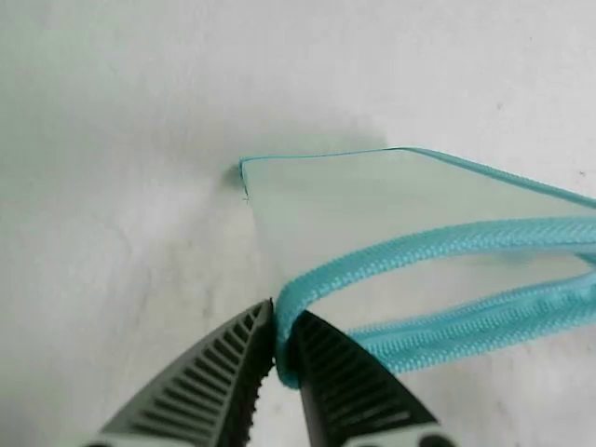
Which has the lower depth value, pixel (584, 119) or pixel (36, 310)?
Pixel (36, 310).
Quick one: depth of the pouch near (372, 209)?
11.0 inches.
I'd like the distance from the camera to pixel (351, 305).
12.2 inches.
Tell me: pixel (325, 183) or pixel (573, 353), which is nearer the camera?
Pixel (325, 183).
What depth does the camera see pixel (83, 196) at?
11.7 inches.
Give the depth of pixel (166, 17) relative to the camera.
12.8 inches.
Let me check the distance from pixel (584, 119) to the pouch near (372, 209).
8.8 inches.
